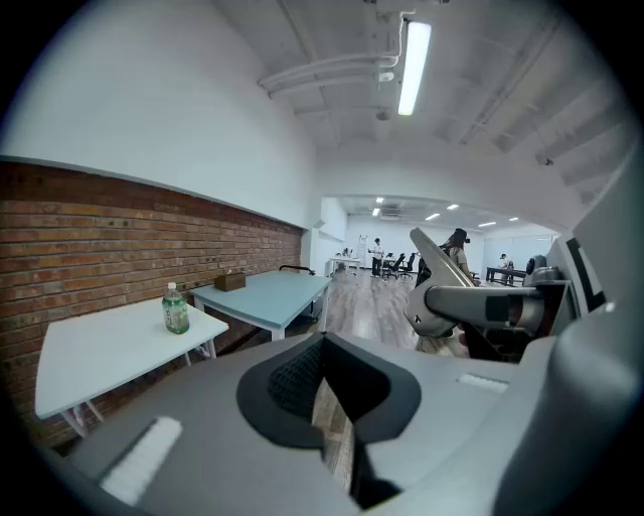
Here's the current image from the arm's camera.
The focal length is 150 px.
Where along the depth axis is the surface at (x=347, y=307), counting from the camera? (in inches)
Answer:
106.6 in
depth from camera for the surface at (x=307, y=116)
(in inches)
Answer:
70.0 in
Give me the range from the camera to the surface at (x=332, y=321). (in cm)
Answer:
215.3 cm
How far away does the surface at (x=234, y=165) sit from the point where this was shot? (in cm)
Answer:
99.9 cm
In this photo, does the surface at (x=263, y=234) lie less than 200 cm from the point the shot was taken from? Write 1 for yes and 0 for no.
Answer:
1
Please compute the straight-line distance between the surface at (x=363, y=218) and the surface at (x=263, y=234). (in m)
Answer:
5.060 m
